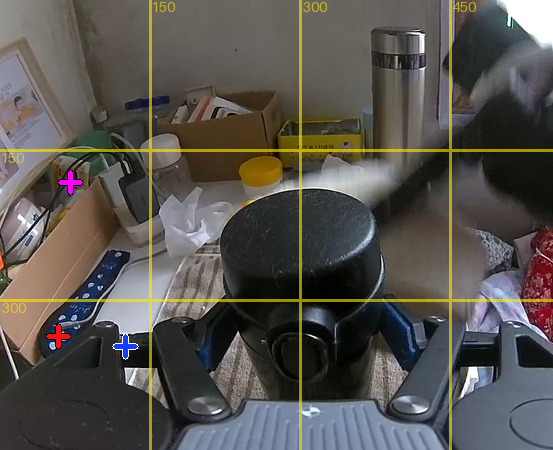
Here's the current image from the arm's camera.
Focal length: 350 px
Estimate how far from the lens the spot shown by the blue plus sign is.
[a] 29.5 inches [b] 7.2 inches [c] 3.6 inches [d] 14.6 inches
c
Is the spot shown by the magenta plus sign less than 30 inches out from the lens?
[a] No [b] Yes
b
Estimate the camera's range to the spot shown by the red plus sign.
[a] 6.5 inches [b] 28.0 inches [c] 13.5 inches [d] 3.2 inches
c
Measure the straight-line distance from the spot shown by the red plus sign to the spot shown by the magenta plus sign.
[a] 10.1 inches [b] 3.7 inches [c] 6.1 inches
a
